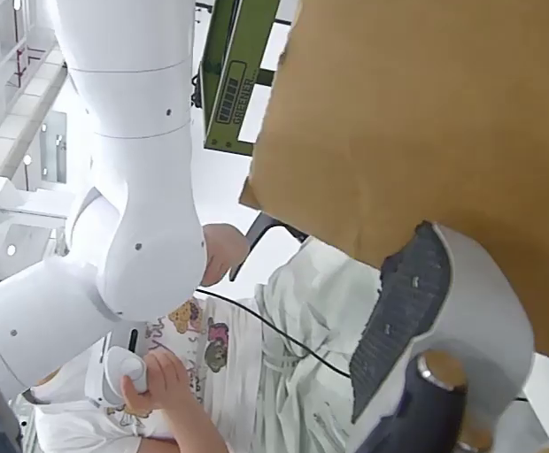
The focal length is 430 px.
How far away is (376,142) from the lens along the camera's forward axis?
0.403ft

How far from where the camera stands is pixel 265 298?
2.448 ft

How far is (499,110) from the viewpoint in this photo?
105 mm

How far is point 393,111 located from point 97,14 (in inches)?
8.09

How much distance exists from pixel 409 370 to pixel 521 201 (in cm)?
5.6

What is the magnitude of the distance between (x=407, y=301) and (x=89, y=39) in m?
0.24

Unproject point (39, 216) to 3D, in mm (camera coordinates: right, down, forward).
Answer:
(-3146, -134, 5197)

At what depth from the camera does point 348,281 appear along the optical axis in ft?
1.76

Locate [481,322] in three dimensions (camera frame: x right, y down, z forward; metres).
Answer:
(0.038, 0.018, 0.085)

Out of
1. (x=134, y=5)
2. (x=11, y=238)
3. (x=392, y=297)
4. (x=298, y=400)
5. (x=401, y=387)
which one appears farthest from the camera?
(x=11, y=238)

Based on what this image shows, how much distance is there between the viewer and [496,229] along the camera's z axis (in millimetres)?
116

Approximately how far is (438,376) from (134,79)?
0.26 meters

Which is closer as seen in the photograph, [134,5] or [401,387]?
[401,387]

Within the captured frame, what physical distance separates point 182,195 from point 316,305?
0.32 metres

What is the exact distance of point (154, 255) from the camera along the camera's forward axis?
1.124ft

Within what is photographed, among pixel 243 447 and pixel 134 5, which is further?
pixel 243 447

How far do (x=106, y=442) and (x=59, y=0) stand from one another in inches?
25.89

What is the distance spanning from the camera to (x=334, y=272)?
1.824ft

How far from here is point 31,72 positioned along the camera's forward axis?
20.383 ft

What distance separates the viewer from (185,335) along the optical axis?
0.71 meters

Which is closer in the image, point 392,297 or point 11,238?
point 392,297

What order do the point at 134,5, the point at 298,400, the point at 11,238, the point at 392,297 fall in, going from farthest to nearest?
the point at 11,238, the point at 298,400, the point at 134,5, the point at 392,297

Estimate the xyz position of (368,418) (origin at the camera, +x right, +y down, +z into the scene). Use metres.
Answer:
(0.017, 0.036, 0.082)
